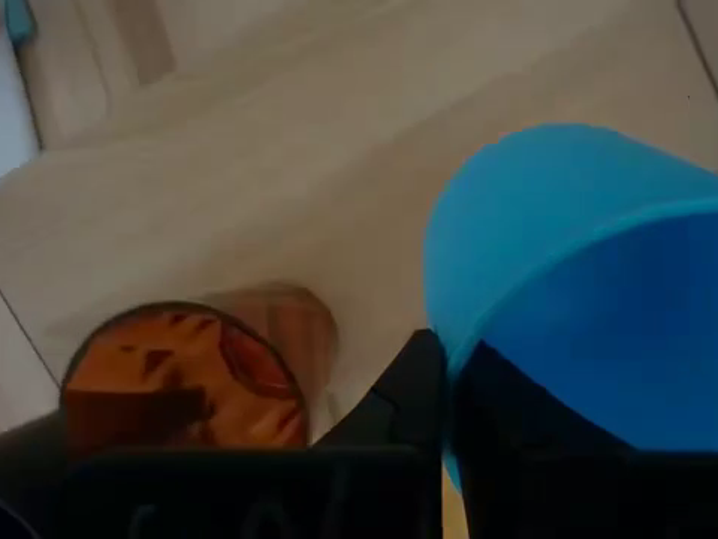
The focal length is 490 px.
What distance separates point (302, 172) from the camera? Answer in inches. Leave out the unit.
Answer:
10.5
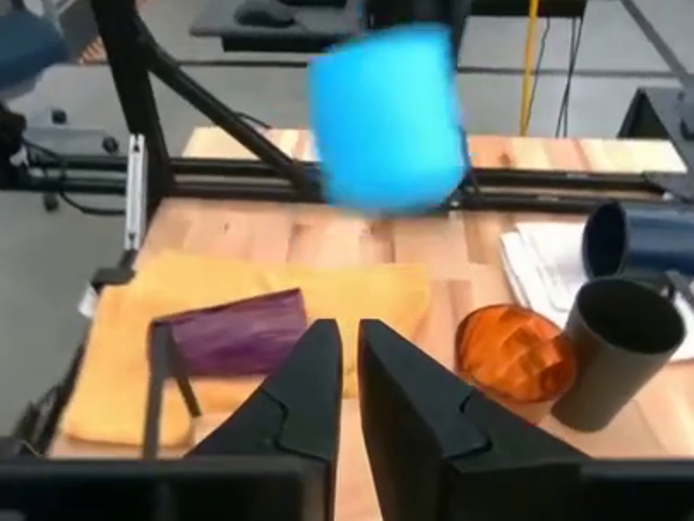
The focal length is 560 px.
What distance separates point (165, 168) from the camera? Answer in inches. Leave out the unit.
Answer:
30.0
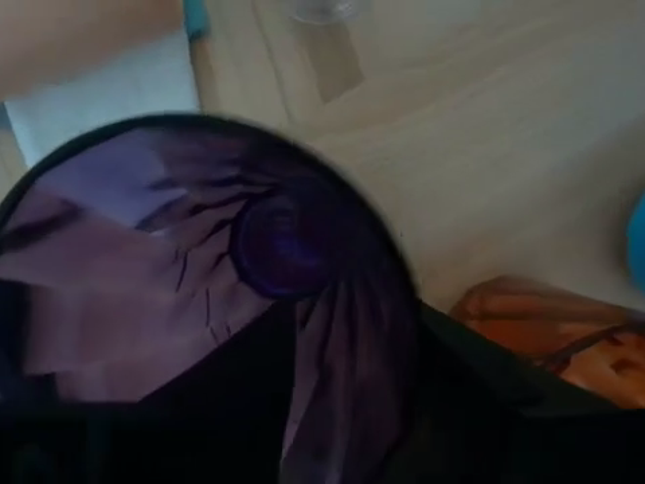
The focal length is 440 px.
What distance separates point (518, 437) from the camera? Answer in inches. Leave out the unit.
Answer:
2.3
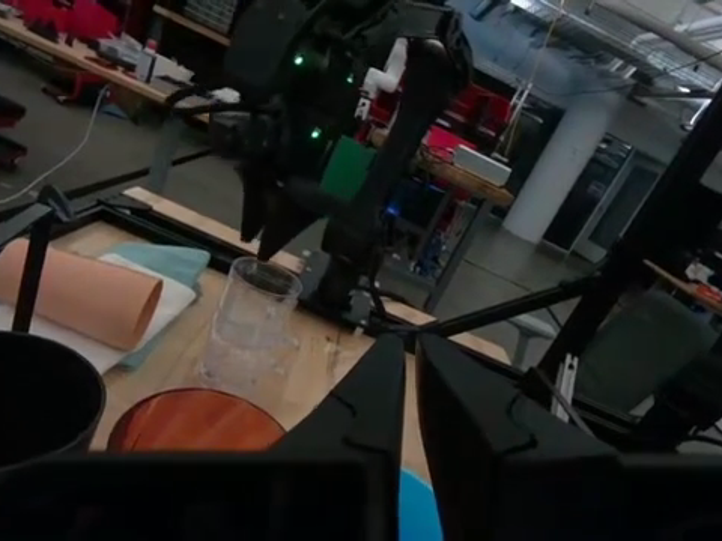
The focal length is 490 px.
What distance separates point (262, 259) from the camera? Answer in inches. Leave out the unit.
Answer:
19.6
